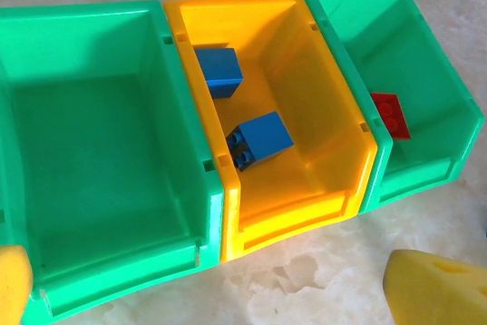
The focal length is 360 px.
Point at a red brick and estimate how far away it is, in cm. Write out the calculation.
Position in the image: (390, 113)
Endpoints: (382, 92), (404, 139)
Apparent span = √((404 − 382)² + (139 − 92)²) = 52 px
True span ≈ 4.9 cm
Distance from the camera = focal length × true span / apparent span = 360 × 4.9 / 52 = 33.9 cm
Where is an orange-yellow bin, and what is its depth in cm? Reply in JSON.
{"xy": [238, 4], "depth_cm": 26.6}
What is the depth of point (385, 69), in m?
0.359
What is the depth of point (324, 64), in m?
0.270
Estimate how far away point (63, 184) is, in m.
0.257
